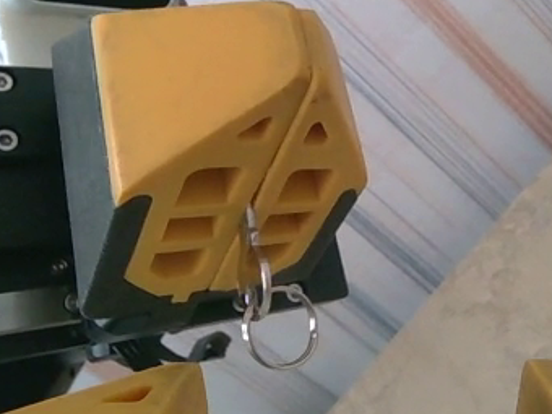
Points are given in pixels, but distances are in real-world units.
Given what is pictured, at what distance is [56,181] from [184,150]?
6.9cm

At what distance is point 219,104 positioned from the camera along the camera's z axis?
102 mm

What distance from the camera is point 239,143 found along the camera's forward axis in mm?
106

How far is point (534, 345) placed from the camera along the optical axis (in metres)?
0.500

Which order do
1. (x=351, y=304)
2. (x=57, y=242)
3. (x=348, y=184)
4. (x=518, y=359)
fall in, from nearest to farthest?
(x=348, y=184) → (x=57, y=242) → (x=518, y=359) → (x=351, y=304)

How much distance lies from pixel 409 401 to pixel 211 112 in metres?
0.544

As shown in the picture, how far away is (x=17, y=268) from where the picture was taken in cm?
15.7

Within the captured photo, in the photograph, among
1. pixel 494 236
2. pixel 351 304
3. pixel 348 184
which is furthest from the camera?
pixel 351 304

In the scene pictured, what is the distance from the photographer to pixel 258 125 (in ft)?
0.350

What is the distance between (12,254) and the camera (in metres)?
0.156

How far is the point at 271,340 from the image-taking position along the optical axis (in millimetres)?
741

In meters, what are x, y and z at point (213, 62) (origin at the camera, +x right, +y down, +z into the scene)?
(-0.010, -0.023, 0.103)

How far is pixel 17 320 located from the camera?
15.4 centimetres

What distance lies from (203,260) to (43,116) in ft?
0.197

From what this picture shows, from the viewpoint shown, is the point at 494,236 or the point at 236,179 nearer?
the point at 236,179

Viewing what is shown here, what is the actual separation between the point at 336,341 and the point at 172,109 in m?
0.672

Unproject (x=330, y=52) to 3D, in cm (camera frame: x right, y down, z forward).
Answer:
(0.9, -2.7, 10.8)

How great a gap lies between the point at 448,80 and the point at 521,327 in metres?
0.290

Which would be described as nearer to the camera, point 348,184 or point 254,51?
point 254,51

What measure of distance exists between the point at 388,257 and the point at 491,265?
0.137 m

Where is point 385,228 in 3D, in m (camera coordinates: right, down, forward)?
(0.125, 0.024, 0.720)

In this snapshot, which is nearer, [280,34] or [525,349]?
[280,34]

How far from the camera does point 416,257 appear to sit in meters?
0.731
